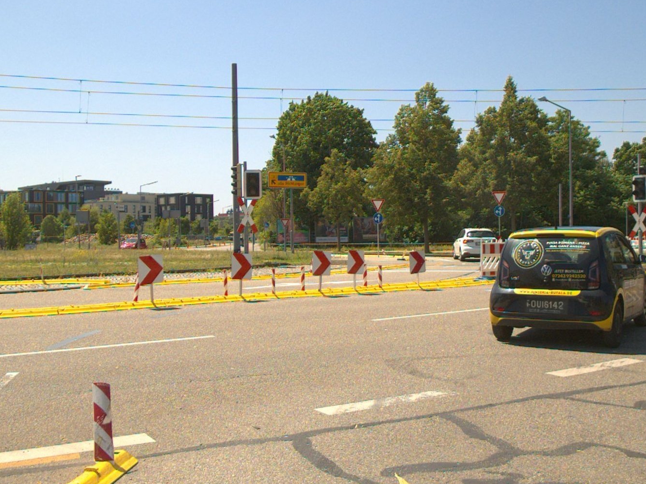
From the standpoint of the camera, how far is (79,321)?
1234 cm

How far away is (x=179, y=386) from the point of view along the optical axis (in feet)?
25.0

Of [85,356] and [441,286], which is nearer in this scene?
[85,356]

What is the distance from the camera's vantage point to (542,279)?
31.0ft

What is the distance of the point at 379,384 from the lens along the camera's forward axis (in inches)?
303

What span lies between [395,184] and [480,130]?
27.3 feet

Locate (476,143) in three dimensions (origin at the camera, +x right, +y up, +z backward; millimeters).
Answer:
(12005, 7415, -61318)

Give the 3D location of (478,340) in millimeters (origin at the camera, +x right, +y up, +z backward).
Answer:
(2070, -1247, -10401)

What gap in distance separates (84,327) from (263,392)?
5335 mm

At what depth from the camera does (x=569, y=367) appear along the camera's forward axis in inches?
339

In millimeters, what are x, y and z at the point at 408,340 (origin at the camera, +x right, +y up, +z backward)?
(1144, -1253, -10461)

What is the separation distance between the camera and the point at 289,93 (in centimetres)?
3090

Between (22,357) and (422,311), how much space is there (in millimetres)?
7015

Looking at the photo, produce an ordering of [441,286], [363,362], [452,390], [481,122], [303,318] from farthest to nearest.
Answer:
[481,122], [441,286], [303,318], [363,362], [452,390]

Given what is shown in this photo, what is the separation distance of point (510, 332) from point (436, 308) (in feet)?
14.7

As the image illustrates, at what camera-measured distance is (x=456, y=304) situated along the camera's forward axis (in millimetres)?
15087

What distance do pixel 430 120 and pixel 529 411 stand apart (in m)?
58.2

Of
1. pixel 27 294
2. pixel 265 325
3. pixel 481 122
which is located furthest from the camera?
pixel 481 122

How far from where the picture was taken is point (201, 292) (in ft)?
57.8

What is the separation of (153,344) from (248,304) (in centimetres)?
518

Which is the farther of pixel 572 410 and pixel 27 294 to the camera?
pixel 27 294

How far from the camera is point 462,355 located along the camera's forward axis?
9.40 metres

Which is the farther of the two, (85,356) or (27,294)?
(27,294)
